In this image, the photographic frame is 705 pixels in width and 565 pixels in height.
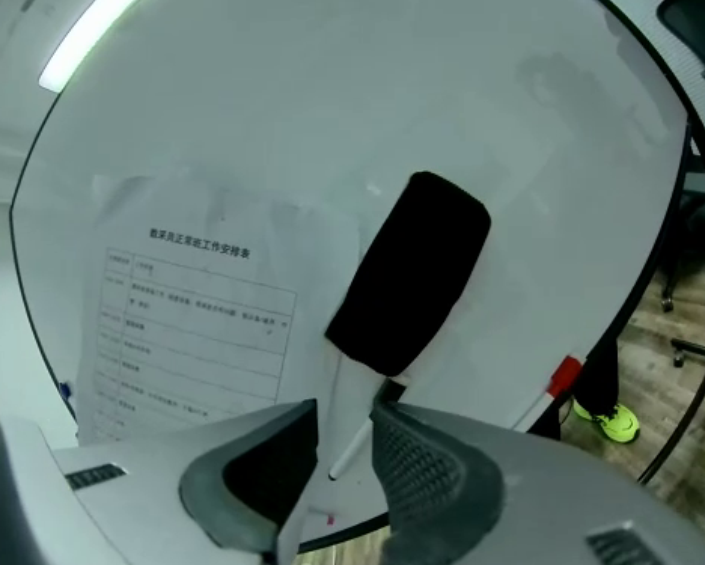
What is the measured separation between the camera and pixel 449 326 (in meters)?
0.15

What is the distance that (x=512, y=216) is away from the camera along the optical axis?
0.470 ft

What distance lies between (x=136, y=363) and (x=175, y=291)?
0.09m

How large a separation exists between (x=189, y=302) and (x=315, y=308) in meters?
0.10

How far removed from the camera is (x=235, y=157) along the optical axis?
0.468 feet

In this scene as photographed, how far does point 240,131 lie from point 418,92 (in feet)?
0.44

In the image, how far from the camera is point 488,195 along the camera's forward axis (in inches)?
5.63

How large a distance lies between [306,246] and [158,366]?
171 millimetres

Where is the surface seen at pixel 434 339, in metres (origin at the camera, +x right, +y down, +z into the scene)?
(0.056, 0.039, 0.149)

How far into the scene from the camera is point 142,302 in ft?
0.50

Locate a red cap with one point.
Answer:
(562, 380)

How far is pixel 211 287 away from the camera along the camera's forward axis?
6.02 inches

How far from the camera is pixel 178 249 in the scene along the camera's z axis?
0.15 meters

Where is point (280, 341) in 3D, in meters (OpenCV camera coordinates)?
(-0.051, 0.042, 0.155)

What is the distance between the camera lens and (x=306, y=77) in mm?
138
